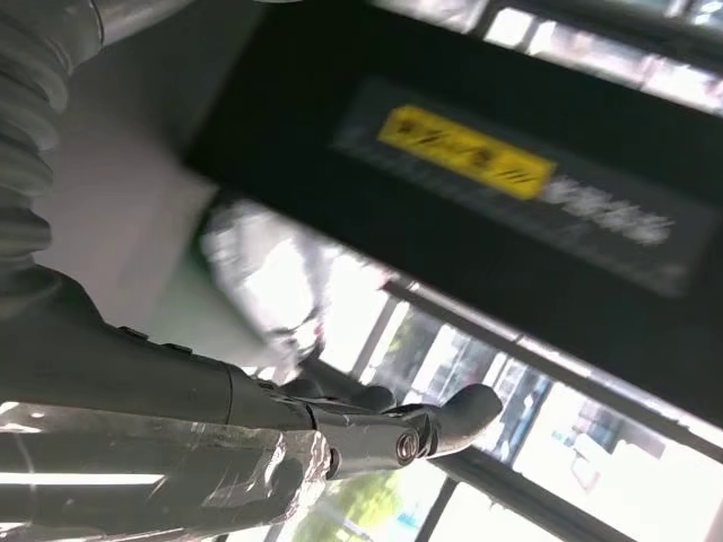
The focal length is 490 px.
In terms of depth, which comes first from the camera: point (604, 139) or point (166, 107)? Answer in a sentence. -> Point (604, 139) is the nearer one.
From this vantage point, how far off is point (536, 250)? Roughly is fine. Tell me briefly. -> About 24 cm.
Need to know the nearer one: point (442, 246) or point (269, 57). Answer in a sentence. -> Point (442, 246) sits closer.
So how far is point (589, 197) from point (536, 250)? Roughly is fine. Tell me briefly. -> Somewhere around 4 cm.
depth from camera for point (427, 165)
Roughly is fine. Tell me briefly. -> Around 26 cm.
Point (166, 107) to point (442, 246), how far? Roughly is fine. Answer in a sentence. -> I'd say 18 cm.
